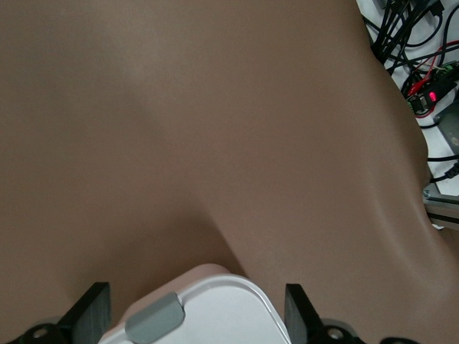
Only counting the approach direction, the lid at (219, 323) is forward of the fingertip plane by 16.0 cm.
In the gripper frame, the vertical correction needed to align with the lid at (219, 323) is 10.6 cm down.
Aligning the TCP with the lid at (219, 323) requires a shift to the right.
